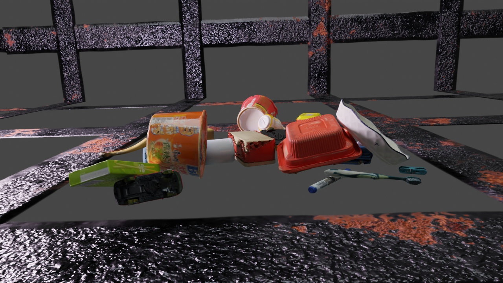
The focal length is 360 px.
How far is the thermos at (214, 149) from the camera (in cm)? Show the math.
Edge pixels: (142, 160), (234, 150)
Real size across the line of sight ~ 22.7 cm
Size in the image = sqrt((234 - 142)**2 + (160 - 150)**2) = 93 px
Distance from the camera = focal length * real size / size in the image = 360 * 22.7 / 93 = 87.9 cm
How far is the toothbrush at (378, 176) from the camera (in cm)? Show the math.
Edge pixels: (324, 171), (421, 181)
Real size across the line of sight ~ 19.2 cm
Size in the image = sqrt((421 - 324)**2 + (181 - 171)**2) = 98 px
Distance from the camera = focal length * real size / size in the image = 360 * 19.2 / 98 = 70.5 cm
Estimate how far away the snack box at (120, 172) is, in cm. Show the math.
Edge pixels: (70, 186), (147, 163)
Real size across the line of sight ~ 15.0 cm
Size in the image = sqrt((147 - 70)**2 + (186 - 163)**2) = 80 px
Distance from the camera = focal length * real size / size in the image = 360 * 15.0 / 80 = 67.5 cm
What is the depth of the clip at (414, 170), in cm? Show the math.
Edge pixels: (398, 169), (427, 171)
Real size across the line of sight ~ 6.2 cm
Size in the image = sqrt((427 - 398)**2 + (171 - 169)**2) = 29 px
Distance from the camera = focal length * real size / size in the image = 360 * 6.2 / 29 = 77.0 cm
